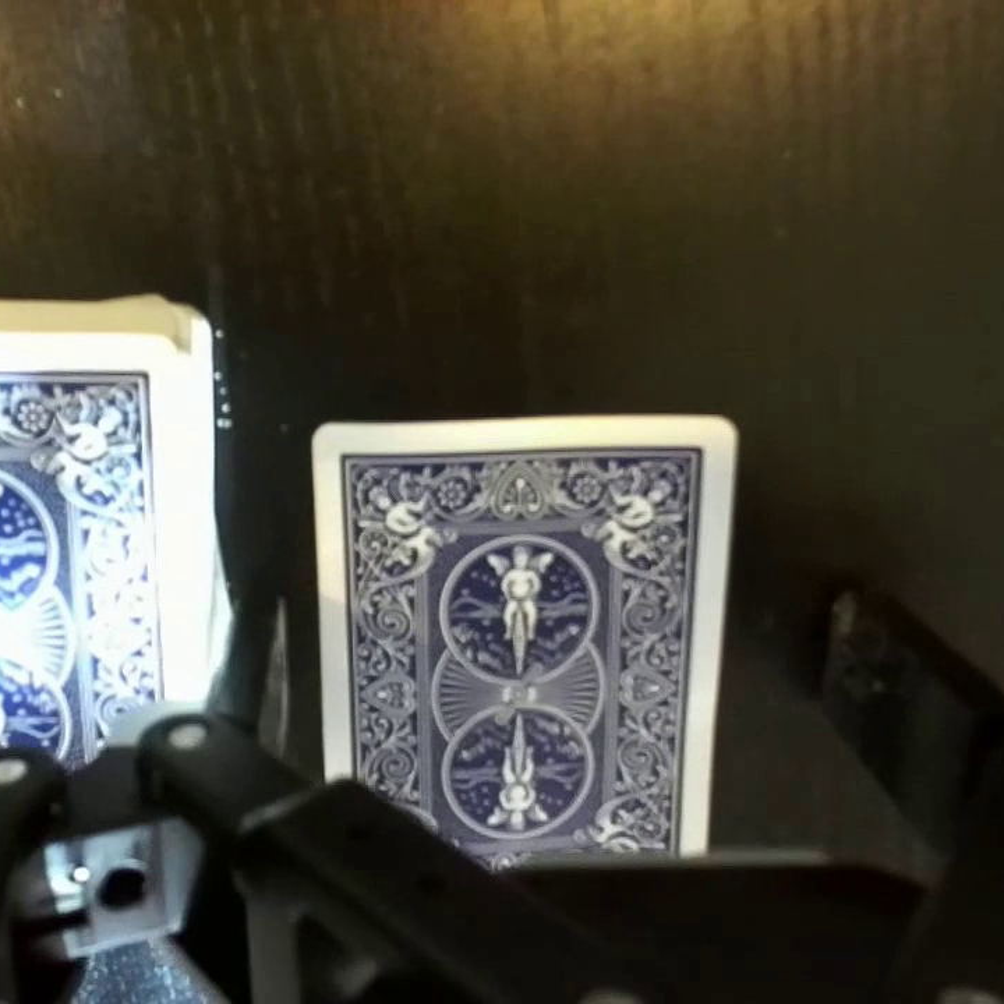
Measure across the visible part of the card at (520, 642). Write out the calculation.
True size ~ 6.4 cm
Opposite edges: (322, 648), (719, 636)
Size in pixels = sqrt((719 - 322)**2 + (648 - 636)**2) = 397 px
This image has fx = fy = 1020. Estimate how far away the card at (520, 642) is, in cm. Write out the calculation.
Depth = focal length * true size / size in pixels = 1020 * 6.4 / 397 = 16.4 cm
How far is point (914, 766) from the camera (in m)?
0.135
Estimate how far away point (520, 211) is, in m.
0.147
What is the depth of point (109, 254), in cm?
15.0
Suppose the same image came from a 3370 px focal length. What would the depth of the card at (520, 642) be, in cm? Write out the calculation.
Depth = focal length * true size / size in pixels = 3370 * 6.4 / 397 = 54.3 cm
